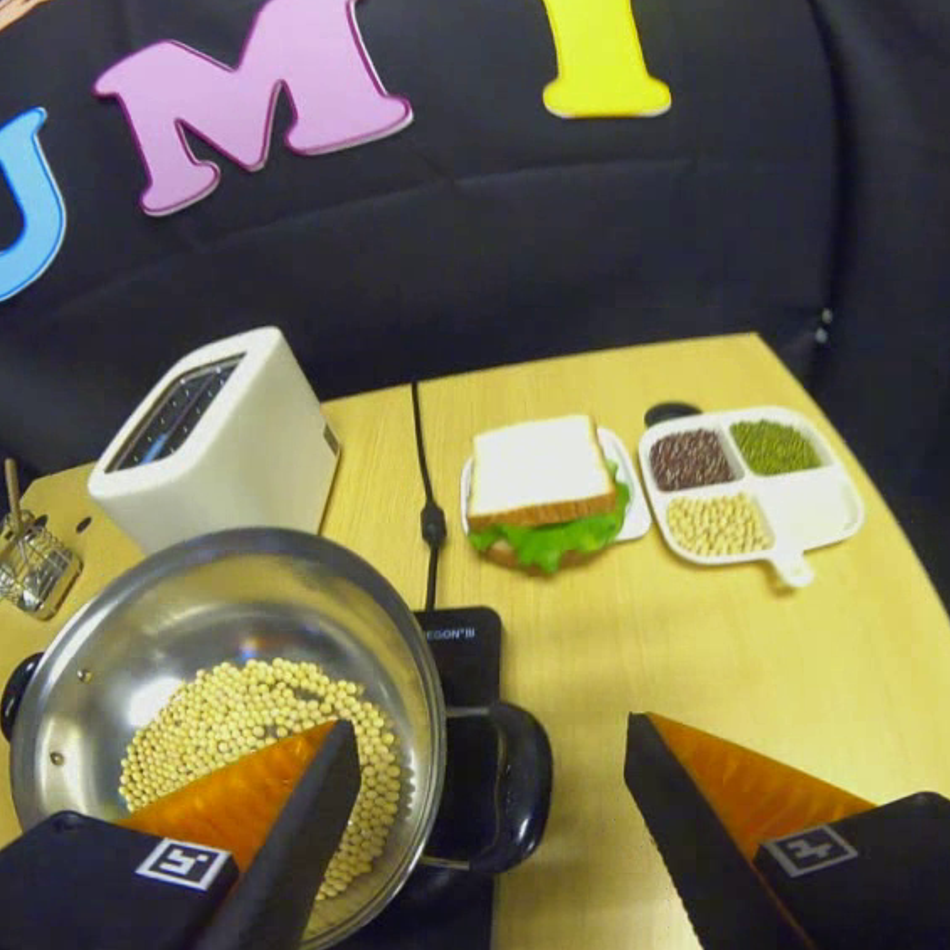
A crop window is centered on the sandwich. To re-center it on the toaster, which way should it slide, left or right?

left

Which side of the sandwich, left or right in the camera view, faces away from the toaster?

right

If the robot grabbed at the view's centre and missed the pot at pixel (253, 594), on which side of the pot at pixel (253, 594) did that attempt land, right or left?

right

